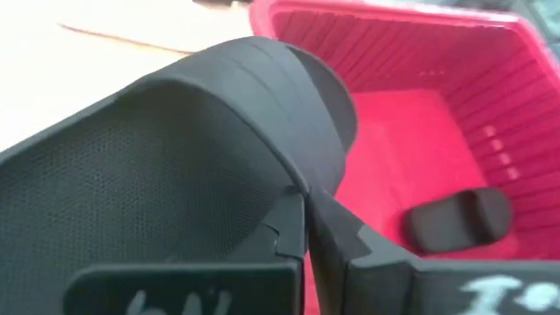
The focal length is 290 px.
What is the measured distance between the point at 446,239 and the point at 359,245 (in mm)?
536

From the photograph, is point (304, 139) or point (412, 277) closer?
point (412, 277)

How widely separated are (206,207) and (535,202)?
2.249 ft

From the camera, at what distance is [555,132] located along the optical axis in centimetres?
52.7

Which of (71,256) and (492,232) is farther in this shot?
(492,232)

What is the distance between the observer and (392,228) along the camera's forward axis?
516 millimetres

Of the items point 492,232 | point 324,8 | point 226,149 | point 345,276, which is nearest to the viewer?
point 345,276

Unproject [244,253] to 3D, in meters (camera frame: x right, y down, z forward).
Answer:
(-0.007, 0.020, 0.060)

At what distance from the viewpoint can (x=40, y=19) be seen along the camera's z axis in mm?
410

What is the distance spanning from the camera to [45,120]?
367 mm

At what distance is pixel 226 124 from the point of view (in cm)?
13.8

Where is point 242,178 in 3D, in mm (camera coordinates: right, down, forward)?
(-18, 10, 142)

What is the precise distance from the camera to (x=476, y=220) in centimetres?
53.6

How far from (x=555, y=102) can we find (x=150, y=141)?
2.218 feet

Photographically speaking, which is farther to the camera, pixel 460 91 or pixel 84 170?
pixel 460 91

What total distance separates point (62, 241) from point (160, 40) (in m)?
0.44

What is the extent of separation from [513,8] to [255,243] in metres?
5.00

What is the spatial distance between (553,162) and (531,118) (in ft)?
0.29

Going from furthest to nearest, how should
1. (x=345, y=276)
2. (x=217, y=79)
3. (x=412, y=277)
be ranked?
(x=217, y=79)
(x=345, y=276)
(x=412, y=277)

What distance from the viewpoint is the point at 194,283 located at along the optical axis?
0.112ft

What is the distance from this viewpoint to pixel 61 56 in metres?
0.40

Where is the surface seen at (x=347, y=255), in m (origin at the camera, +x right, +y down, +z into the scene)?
(0.014, 0.021, 0.062)

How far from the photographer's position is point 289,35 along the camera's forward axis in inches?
14.50
